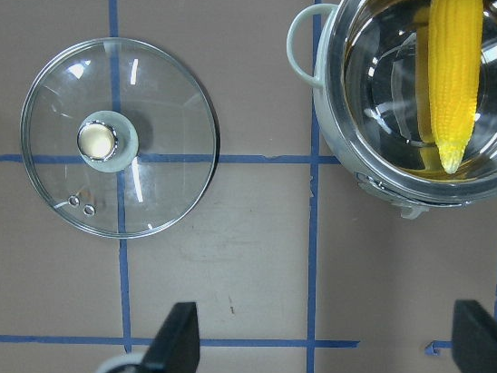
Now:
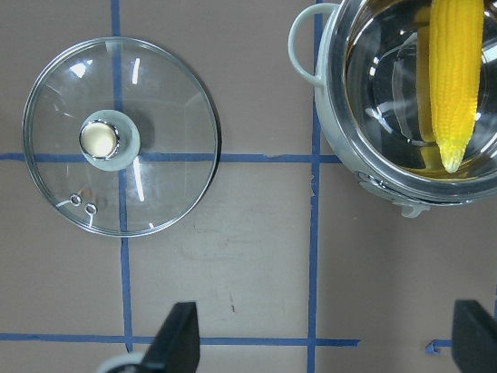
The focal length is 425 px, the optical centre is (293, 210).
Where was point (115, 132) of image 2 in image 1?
[113, 133]
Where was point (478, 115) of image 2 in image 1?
[477, 116]
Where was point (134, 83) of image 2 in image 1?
[132, 83]
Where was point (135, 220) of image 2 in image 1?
[134, 221]
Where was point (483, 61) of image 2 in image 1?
[483, 61]
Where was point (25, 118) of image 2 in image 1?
[23, 119]
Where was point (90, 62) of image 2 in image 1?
[88, 62]
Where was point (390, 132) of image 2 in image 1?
[389, 133]
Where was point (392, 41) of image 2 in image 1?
[391, 41]
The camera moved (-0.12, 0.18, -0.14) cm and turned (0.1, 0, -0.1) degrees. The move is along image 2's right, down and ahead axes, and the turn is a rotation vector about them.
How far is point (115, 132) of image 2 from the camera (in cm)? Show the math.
In image 1: (113, 133)
Lens distortion: small
Without the rotation = (113, 133) rotated by (-0.1, 0, 0.1) degrees = (113, 133)
Disparity in x = 113 - 115 = -2 px, too small to triangulate
Estimated depth ≈ 45.1 cm
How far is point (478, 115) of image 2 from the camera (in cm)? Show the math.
In image 1: (477, 116)
Lens distortion: small
Without the rotation = (477, 116) rotated by (-0.1, 0, 0.1) degrees = (477, 117)
Disparity in y = 117 - 115 = 2 px, too small to triangulate
Estimated depth ≈ 46.2 cm
